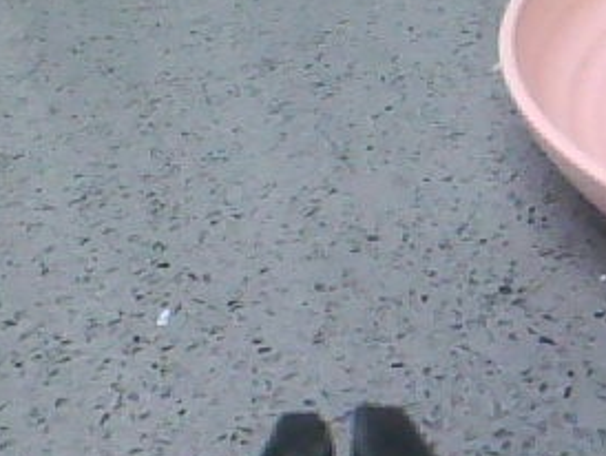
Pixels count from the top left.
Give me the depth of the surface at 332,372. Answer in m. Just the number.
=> 0.204
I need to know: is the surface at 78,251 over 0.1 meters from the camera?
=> Yes.
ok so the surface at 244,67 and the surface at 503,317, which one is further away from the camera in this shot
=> surface at 244,67
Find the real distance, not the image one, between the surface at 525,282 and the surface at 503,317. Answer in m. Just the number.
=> 0.012
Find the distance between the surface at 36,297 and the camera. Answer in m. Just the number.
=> 0.240
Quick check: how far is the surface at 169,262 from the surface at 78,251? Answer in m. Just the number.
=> 0.024
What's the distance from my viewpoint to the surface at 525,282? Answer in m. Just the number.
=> 0.217
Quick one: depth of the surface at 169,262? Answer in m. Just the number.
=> 0.243
